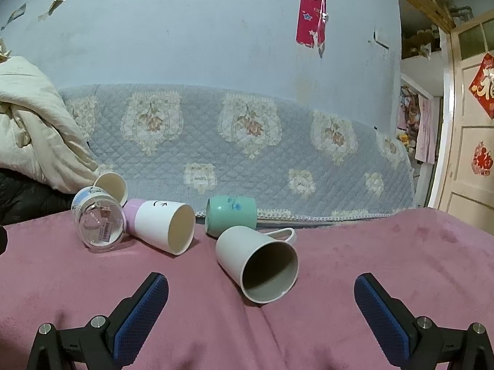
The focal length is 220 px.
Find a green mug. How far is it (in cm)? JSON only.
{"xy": [224, 212], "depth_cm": 40.6}
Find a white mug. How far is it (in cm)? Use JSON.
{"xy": [163, 224], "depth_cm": 28.3}
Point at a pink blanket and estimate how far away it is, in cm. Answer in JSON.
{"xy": [301, 365], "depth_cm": 16.8}
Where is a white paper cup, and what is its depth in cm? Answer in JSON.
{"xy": [113, 183], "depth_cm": 39.5}
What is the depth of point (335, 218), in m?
0.64
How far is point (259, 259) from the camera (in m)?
0.33
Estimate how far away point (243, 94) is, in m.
0.62
